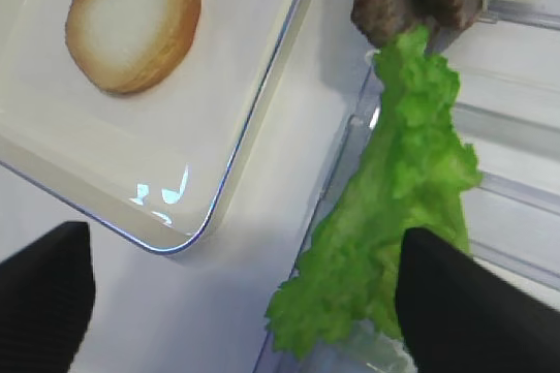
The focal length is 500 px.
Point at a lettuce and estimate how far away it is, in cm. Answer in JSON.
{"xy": [411, 178], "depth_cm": 14.4}
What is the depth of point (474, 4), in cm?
19.7
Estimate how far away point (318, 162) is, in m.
0.25
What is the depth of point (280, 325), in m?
0.17
